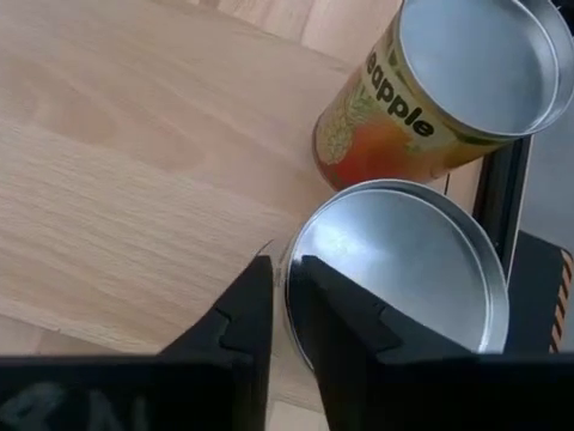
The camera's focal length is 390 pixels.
Question: I want to know how far the surface at [319, 402] is from the camera. (Unit: inches) Reply in plain English.
Answer: The surface at [319, 402] appears at a camera distance of 7.9 inches.

Question: Would the surface at [44, 198] be more than 4 inches from the camera in this shot? Write 1 for yes and 0 for no.
Answer: 1

Question: Along the viewing direction, how far away is the surface at [168, 310]? (Unit: inches) Reply in plain English.
Answer: In this image, the depth of the surface at [168, 310] is roughly 7.5 inches.

Question: Find the depth of the surface at [543, 284]. (Unit: inches) Reply in plain English.
Answer: The camera is separated from the surface at [543, 284] by 53.1 inches.

Question: How far off is the surface at [555, 54] from whoever took this picture? (Unit: inches) Reply in plain English.
Answer: Relative to the camera, the surface at [555, 54] sits at a depth of 6.0 inches.

Question: How distant is the surface at [168, 310] from the surface at [22, 151]? (Unit: inches) Reply in plain English.
Answer: The distance of the surface at [22, 151] from the surface at [168, 310] is about 4.4 inches.

